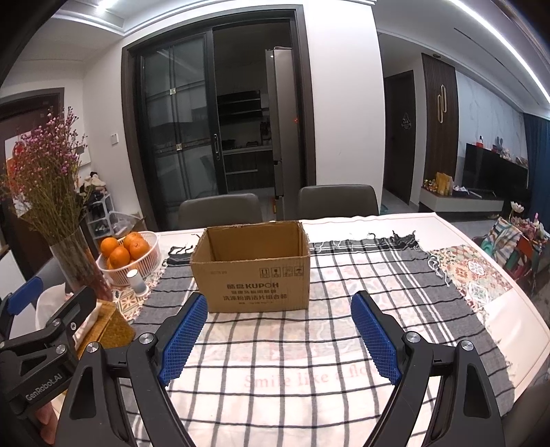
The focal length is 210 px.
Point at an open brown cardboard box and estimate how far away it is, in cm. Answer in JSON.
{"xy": [253, 268], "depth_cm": 38.5}
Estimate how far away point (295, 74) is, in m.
1.331
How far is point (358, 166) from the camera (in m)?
1.551
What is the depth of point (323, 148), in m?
1.480
